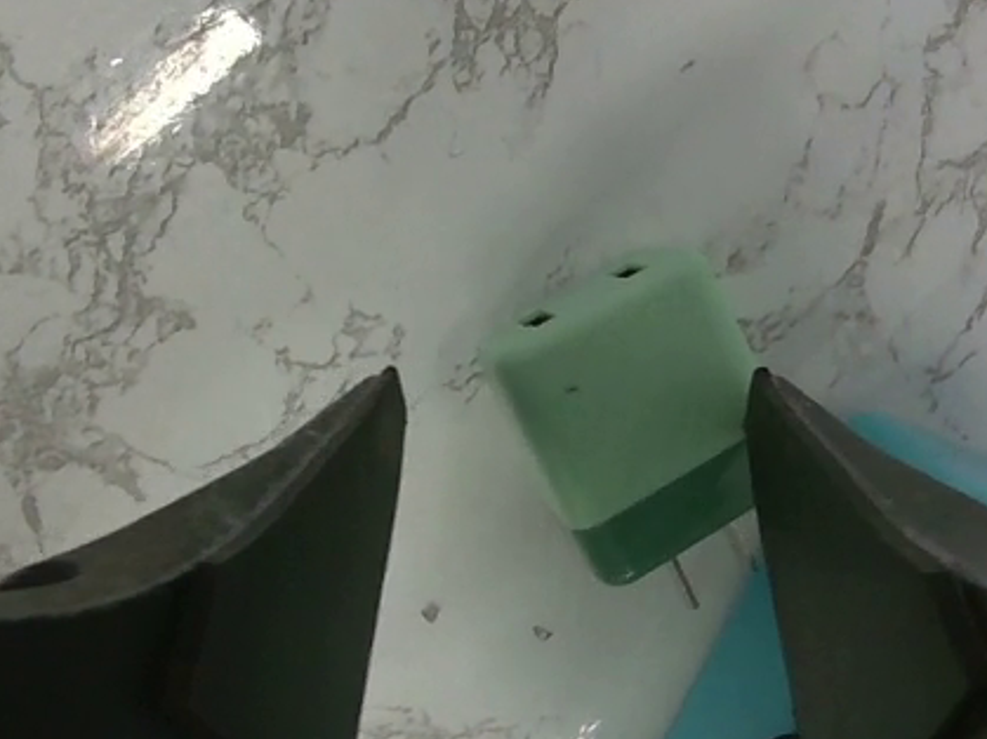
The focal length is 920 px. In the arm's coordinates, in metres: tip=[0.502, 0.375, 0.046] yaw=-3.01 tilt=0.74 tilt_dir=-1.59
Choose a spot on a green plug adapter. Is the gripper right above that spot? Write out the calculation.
Green plug adapter: at (630, 403)
Going straight down, the gripper lands at: (572, 401)
Offset right in the picture ≈ 0.009 m
Offset up in the picture ≈ 0.000 m
Picture right, in the arm's axes = (cos(yaw), sin(yaw)) = (cos(-3.01), sin(-3.01)) = (-0.991, -0.131)
Picture up, in the arm's axes = (-sin(yaw), cos(yaw)) = (0.131, -0.991)
Move = offset right × picture right + offset up × picture up = 0.009 × (-0.991, -0.131) + 0.000 × (0.131, -0.991) = (-0.009, -0.001) m
Goal = tip + move = (0.502, 0.375) + (-0.009, -0.001) = (0.493, 0.374) m
Distance to move = √((-0.009)² + (-0.001)²) = 0.009 m
Lined up (within 0.02 m)? 0.009 < 0.02, so yes
